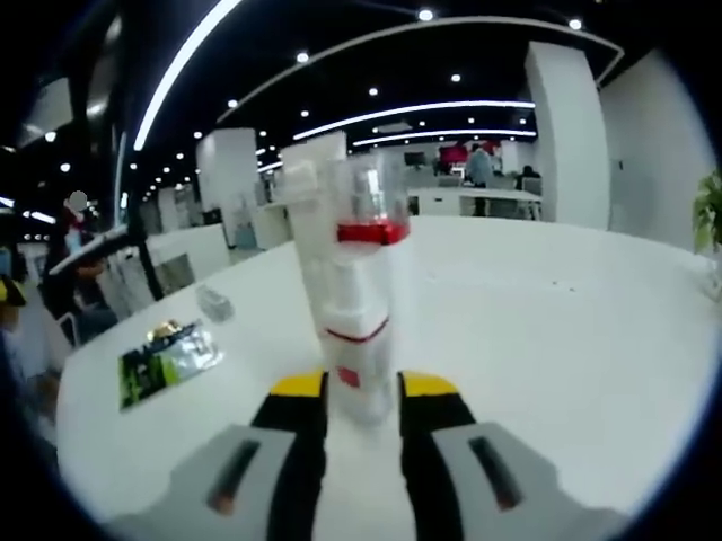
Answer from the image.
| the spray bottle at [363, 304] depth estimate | 4.3 inches. |
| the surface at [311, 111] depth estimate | 159.5 inches. |
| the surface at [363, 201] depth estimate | 4.8 inches. |
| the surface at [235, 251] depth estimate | 153.3 inches. |
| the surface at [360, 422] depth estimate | 5.6 inches. |
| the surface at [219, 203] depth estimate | 149.3 inches. |
